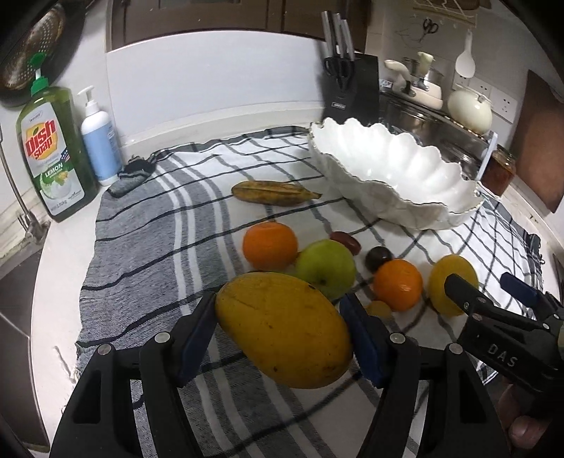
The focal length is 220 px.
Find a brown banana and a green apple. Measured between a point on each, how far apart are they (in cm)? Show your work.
Brown banana: pixel (275, 193), depth ≈ 24.5 cm
Green apple: pixel (326, 268), depth ≈ 15.1 cm
Offset in the image plane ≈ 8.2 cm
Depth offset = 24.5 − 15.1 = 9.4 cm
Total distance = √(offset in the image plane² + depth offset²) = √(8.2² + 9.4²) = 12.5 cm
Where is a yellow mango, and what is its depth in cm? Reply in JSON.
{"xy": [284, 328], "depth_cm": 8.5}
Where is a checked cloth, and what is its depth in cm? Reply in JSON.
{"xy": [148, 247], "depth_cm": 20.2}
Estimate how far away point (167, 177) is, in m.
0.304
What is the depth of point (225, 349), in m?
0.141
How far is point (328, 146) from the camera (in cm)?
32.5
